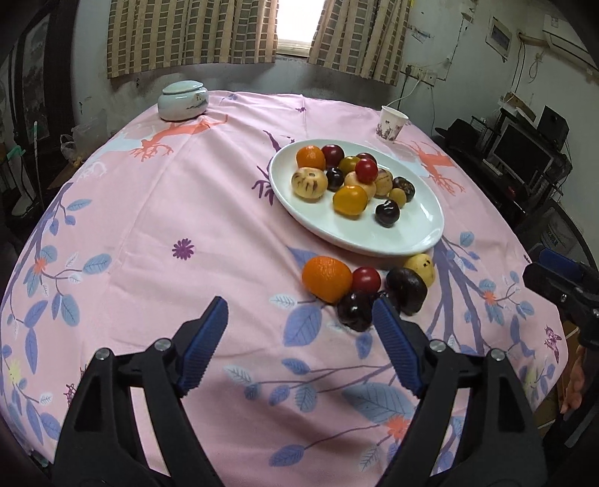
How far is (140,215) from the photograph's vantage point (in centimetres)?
23.7

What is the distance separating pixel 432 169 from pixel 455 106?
45.74 inches

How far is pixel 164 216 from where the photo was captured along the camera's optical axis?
24.4cm

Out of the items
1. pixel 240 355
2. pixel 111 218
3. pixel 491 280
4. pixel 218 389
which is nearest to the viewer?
pixel 218 389

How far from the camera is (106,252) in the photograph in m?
0.193

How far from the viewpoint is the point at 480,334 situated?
19.5 cm

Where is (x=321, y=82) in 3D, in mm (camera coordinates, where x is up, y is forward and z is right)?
(806, 1002, 116)

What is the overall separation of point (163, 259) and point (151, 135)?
1.148ft

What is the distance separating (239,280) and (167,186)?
0.610 feet

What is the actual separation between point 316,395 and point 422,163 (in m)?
0.504

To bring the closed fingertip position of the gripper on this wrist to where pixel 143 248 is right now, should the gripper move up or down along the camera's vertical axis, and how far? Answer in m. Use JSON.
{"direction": "up", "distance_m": 0.023}

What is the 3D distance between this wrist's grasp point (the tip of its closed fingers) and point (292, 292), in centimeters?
8.0

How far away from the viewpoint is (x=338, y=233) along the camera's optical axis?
0.860 ft

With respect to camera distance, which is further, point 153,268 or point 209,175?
point 209,175

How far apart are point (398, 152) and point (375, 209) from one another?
259mm

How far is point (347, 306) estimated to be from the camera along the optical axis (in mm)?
175

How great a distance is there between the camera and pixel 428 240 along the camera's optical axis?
0.843 ft

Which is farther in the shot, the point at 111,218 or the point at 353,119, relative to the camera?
the point at 353,119

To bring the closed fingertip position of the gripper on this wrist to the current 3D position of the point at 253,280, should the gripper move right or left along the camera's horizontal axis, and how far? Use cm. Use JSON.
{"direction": "left", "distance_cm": 4.3}

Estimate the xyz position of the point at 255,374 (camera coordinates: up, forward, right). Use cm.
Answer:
(-10.5, 15.2, -3.3)

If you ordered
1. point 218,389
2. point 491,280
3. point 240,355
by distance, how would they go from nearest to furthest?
point 218,389
point 240,355
point 491,280

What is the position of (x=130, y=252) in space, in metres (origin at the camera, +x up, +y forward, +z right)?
(-0.016, 0.202, -0.184)

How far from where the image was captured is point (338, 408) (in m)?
0.139

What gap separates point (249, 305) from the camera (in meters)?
0.193

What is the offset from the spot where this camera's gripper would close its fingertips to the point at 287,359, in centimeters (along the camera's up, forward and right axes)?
(-6.1, 3.4, -0.9)

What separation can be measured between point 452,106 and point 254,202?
1.527 meters

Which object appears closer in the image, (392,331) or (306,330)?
(392,331)
